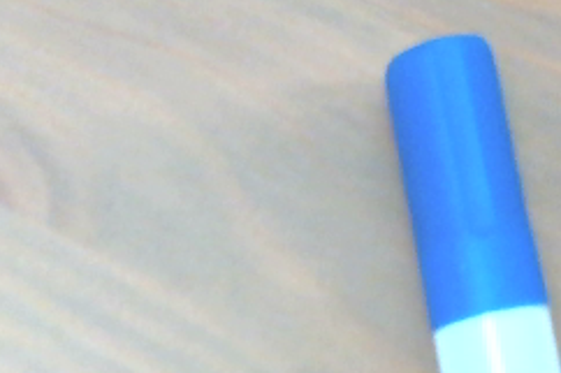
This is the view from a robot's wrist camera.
The cap appears at a camera distance of 17.5 cm.
Lengthwise, the cap comes in at around 3.6 cm.
The physical width of the cap comes out to 1.4 cm.
